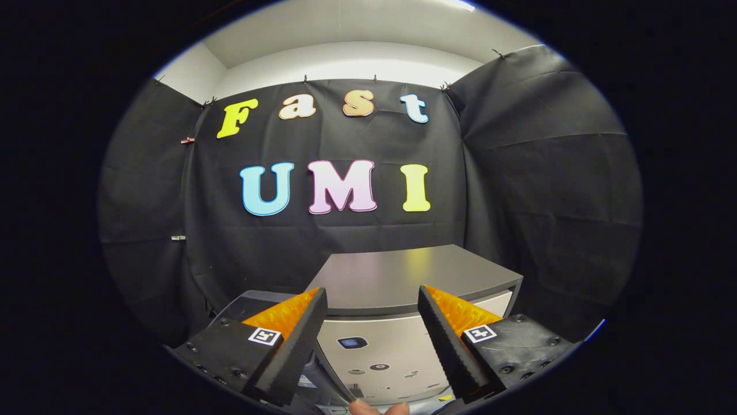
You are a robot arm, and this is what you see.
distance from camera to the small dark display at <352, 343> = 247 mm.
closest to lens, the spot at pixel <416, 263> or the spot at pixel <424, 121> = The spot at pixel <416, 263>.
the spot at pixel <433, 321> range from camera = 100 mm.
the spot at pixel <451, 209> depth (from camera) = 1012 mm.
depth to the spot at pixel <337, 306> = 247 mm.
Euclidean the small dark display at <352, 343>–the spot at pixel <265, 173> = 992 mm.
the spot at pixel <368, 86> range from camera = 1002 mm.
